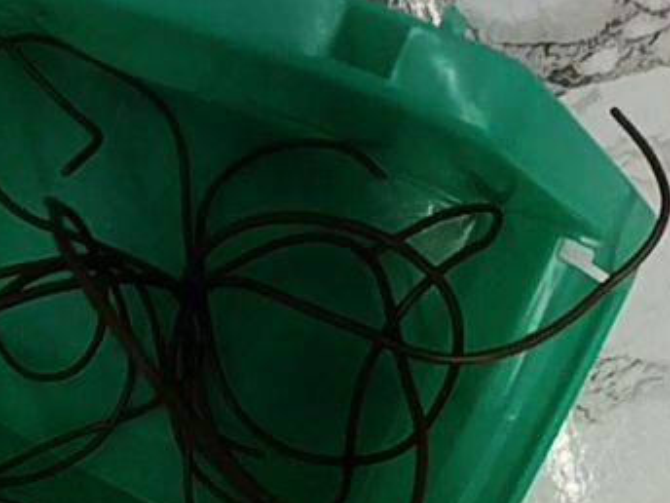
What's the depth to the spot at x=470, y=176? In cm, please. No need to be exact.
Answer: 10cm
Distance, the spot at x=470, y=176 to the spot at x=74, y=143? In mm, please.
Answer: 96mm
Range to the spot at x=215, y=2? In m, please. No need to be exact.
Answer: 0.07m
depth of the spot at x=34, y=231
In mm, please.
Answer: 150mm
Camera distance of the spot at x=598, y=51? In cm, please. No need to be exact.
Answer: 14cm
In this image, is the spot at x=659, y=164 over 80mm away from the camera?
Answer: Yes
